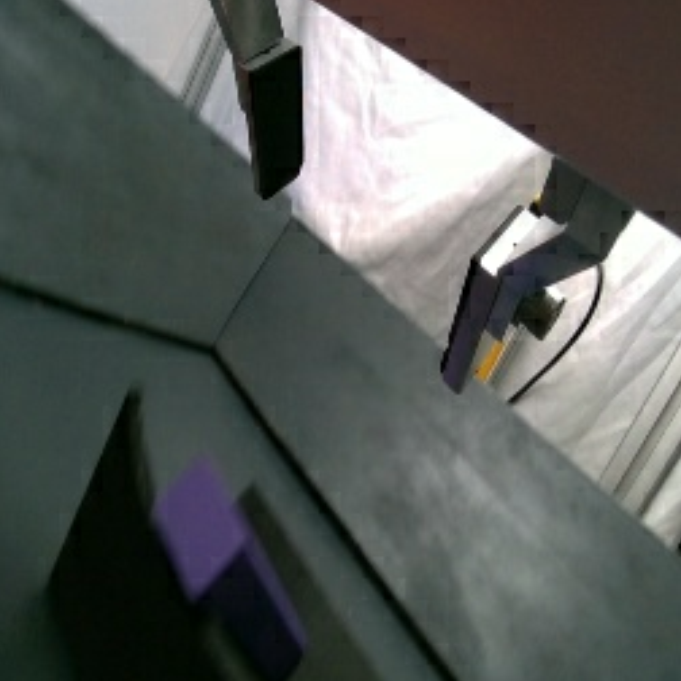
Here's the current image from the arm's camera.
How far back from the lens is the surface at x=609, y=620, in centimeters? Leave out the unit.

32.2

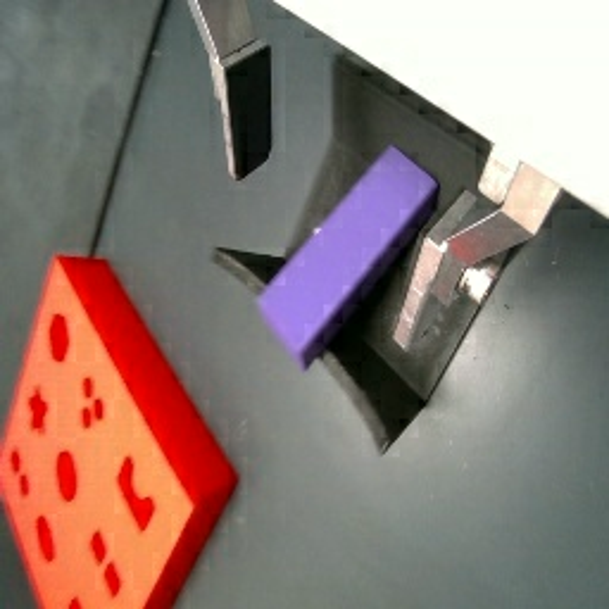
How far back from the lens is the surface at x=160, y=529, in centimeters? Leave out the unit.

27.2

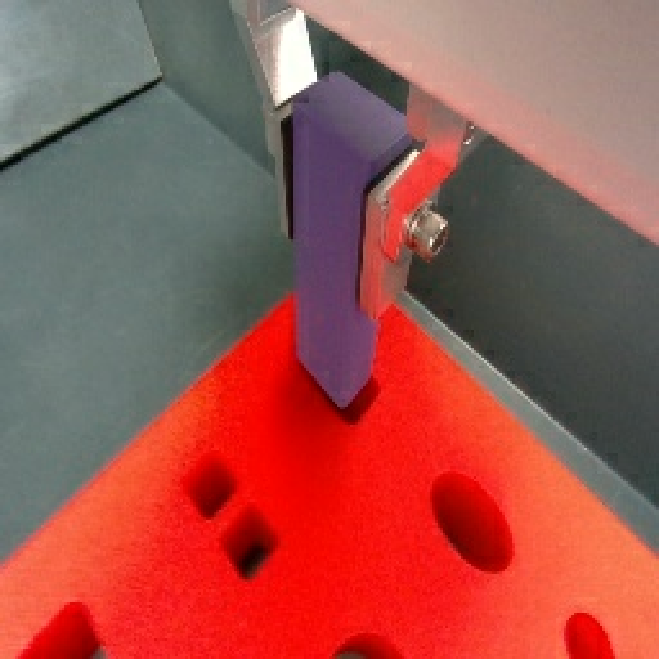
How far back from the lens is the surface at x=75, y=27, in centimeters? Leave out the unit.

34.8

